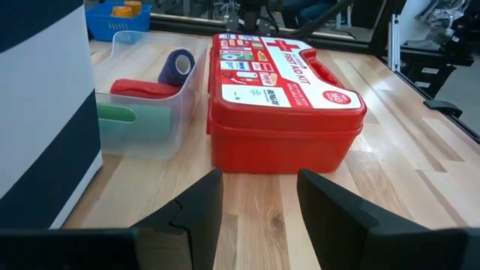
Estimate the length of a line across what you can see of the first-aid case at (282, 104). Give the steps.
Physical size ≈ 15.7 cm
Edge pixels: (208, 102), (366, 108)
Size in pixels = √((366 − 208)² + (108 − 102)²) = 158 px
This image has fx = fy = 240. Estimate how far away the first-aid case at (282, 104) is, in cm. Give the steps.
Distance = focal length × physical size / size in pixels = 240 × 15.7 / 158 = 23.8 cm
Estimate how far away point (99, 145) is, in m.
0.238
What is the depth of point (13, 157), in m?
0.125
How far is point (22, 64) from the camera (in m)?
0.119
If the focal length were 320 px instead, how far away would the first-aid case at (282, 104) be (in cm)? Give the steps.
Distance = focal length × physical size / size in pixels = 320 × 15.7 / 158 = 31.8 cm
